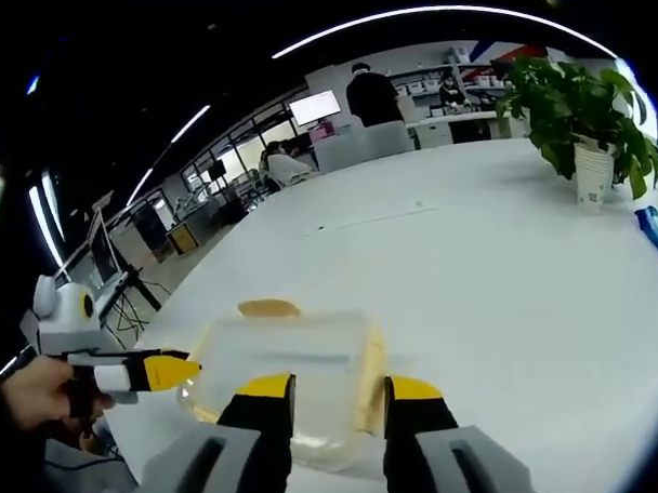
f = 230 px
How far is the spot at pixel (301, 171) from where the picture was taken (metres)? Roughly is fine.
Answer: 2.41
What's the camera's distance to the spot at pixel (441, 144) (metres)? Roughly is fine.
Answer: 2.21
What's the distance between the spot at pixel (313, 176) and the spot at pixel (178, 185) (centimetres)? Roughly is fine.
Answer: 518
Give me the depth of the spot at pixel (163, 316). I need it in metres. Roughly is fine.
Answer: 0.47
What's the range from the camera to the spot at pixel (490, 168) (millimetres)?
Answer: 459
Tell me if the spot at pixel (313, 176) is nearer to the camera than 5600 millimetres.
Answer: yes
